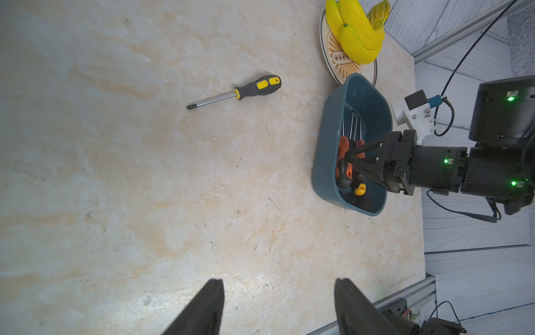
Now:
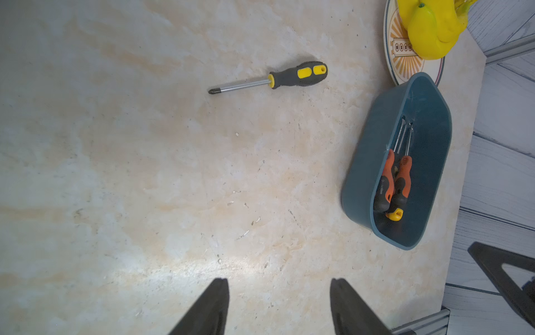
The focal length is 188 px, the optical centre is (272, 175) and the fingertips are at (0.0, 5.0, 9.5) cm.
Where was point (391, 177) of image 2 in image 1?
[349, 158]
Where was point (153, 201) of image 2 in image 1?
[150, 200]
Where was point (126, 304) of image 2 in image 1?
[135, 292]
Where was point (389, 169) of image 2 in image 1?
[346, 153]
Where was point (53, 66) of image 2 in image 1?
[61, 101]
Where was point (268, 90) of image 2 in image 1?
[236, 102]
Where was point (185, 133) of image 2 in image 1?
[171, 142]
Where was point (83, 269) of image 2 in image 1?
[95, 264]
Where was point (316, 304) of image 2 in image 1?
[307, 280]
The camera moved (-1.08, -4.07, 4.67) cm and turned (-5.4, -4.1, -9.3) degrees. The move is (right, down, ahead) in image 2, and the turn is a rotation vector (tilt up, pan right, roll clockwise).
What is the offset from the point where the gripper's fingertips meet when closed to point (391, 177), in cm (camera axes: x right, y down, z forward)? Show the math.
In image 1: (349, 158)
Lens distortion: small
With the camera's turn undone = (349, 158) rotated by (5.4, 4.1, 9.3) degrees = (369, 154)
Shift in y = 154 − 177 = -23 px
Pixels from centre = 154 − 175 = -21 px
Depth = (focal length × move down − pixels from centre × move ahead) ÷ shift = (188 × (-4.07) − (-21) × 4.67) ÷ (-23) = (-765.16 − (-98.07)) ÷ (-23) = -667.09 ÷ (-23) = 29.0 cm
Right of the camera ≈ 18.3 cm
Down from the camera ≈ 0.1 cm
From the fingertips = (right, down, depth) − fingertips = (18.3, 0.1, 29.0) − (0.0, 5.0, 9.5) = (18.3, -4.9, 19.5) cm
Between the fingers? no
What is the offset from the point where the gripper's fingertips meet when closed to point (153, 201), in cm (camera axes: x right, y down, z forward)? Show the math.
In image 1: (150, 200)
Lens distortion: small
With the camera's turn undone = (150, 200) rotated by (5.4, 4.1, 9.3) degrees = (168, 164)
Shift in y = 164 − 201 = -37 px
Pixels from centre = 164 − 175 = -11 px
Depth = (focal length × move down − pixels from centre × move ahead) ÷ shift = (188 × (-4.07) − (-11) × 4.67) ÷ (-37) = (-765.16 − (-51.37)) ÷ (-37) = -713.79 ÷ (-37) = 19.3 cm
Right of the camera ≈ -12.3 cm
Down from the camera ≈ 2.4 cm
From the fingertips = (right, down, depth) − fingertips = (-12.3, 2.4, 19.3) − (0.0, 5.0, 9.5) = (-12.3, -2.6, 9.8) cm
Between the fingers? no
